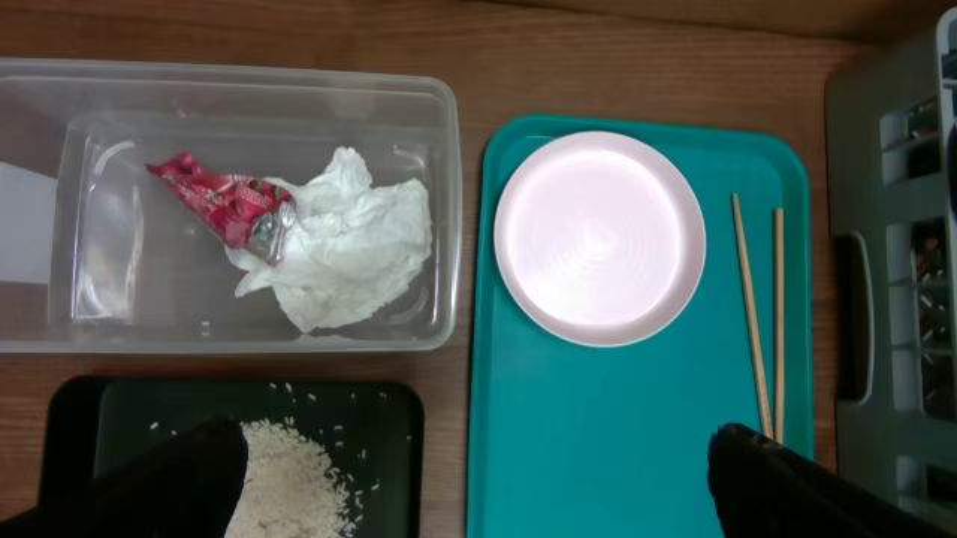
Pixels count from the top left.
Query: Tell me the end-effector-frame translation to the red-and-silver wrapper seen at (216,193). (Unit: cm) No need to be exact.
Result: It's 20 centimeters left, 4 centimeters down and 28 centimeters forward in the gripper's frame.
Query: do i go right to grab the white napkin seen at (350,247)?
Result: No.
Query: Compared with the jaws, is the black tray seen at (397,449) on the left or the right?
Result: Left, judging by the image.
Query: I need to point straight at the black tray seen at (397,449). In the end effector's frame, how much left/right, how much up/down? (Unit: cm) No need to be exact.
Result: The sideways and vertical offset from the gripper's axis to the black tray seen at (397,449) is 7 centimeters left and 24 centimeters down.
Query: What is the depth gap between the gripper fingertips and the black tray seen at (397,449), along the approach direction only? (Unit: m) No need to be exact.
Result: That'd be 0.23 meters.
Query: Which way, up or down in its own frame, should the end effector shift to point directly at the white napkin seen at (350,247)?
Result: In the gripper's own frame, the vertical direction toward the white napkin seen at (350,247) is down.
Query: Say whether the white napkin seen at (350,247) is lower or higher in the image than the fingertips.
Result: The white napkin seen at (350,247) is higher in the image.
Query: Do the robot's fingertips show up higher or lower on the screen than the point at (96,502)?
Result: The robot's fingertips are higher in the image.
